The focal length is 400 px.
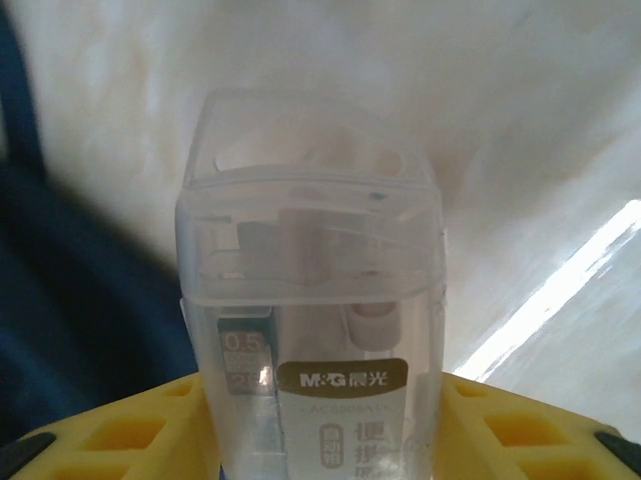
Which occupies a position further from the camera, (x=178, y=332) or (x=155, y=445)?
(x=178, y=332)

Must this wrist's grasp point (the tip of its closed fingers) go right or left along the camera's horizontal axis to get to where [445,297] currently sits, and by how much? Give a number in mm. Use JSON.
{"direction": "right", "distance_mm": 44}

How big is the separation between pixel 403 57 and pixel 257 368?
96mm

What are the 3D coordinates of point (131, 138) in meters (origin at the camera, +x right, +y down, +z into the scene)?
(-0.080, -0.045, 0.166)

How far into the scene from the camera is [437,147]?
4.79 inches

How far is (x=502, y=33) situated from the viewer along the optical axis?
0.104 meters

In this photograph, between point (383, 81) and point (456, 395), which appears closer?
point (456, 395)

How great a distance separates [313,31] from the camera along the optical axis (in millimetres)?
122

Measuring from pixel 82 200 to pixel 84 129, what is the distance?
0.122 feet

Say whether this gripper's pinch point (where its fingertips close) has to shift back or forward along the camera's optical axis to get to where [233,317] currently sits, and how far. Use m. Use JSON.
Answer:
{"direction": "back", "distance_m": 0.024}

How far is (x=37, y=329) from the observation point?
0.154m

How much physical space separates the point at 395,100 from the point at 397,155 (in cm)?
1.7

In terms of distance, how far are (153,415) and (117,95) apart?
139 millimetres

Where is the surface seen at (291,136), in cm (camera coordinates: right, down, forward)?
(-1.0, -3.8, 13.9)

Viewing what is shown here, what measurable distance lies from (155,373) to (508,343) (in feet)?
0.498

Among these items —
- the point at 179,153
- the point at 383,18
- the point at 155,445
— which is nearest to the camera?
the point at 155,445

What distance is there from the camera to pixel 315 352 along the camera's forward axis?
69 mm

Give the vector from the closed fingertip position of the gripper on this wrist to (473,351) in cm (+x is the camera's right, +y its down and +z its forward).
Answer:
(5.5, 0.4, 5.1)

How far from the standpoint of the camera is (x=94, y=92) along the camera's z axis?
16.4 cm

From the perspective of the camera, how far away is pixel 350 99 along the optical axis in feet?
0.413

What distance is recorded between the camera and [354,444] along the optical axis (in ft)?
0.238

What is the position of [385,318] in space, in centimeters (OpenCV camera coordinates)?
(1.1, 1.3, 6.9)

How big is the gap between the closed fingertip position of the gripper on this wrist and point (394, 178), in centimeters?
7.2

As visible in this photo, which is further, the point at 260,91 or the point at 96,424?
the point at 260,91

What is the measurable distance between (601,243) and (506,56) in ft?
0.199

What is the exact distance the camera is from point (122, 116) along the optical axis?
0.163 m

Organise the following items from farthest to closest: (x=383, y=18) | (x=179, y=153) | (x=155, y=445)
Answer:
(x=179, y=153) → (x=383, y=18) → (x=155, y=445)
